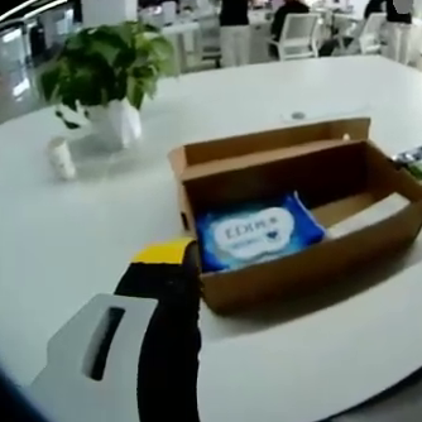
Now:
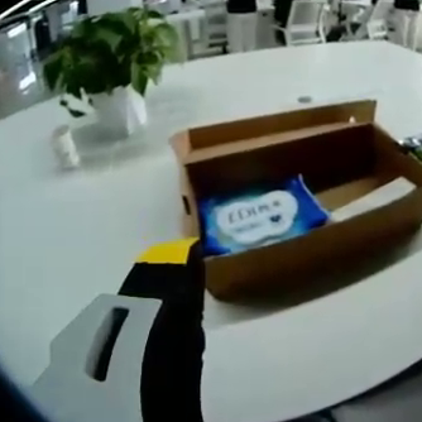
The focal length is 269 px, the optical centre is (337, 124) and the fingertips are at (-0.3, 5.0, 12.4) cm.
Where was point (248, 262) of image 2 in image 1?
[246, 277]
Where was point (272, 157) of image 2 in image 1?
[267, 174]
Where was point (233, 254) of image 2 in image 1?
[231, 270]
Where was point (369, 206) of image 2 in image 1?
[365, 222]
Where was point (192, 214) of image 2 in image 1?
[190, 230]
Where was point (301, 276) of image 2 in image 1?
[298, 290]
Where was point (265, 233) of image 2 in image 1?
[262, 249]
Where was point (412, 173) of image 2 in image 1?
[406, 189]
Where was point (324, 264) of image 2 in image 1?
[320, 279]
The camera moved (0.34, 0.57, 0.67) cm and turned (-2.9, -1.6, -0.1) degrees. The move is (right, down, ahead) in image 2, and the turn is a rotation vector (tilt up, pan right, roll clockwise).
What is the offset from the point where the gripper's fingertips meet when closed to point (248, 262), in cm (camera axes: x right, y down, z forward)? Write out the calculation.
In image 1: (246, 277)
Lens distortion: too large to triangulate
Estimated depth: about 22.2 cm
Right of the camera: about -8.5 cm
Down from the camera: about 13.1 cm
Offset = (right, down, depth) - fingertips = (-8.5, 13.1, 22.2) - (-0.3, 5.0, 12.4) = (-8.2, 8.1, 9.8) cm
Is that point where the fingertips would close? no
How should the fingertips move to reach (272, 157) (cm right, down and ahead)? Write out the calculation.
In image 1: (267, 174)
Lens distortion: small
Corrected for the turn = (267, 174) rotated by (2.9, 1.6, 0.1) degrees = (275, 160)
Shift in x = 275 - 272 = 3 px, too small to triangulate
Estimated depth: about 36.2 cm
Right of the camera: about -8.9 cm
Down from the camera: about 4.5 cm
Offset = (right, down, depth) - fingertips = (-8.9, 4.5, 36.2) - (-0.3, 5.0, 12.4) = (-8.6, -0.5, 23.8) cm
Is that point where the fingertips would close? no
